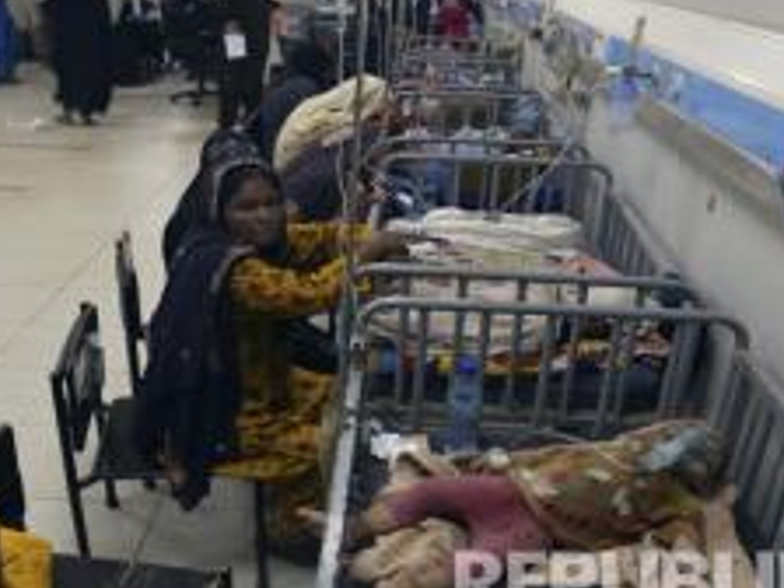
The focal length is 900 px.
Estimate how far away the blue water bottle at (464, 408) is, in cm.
203.7
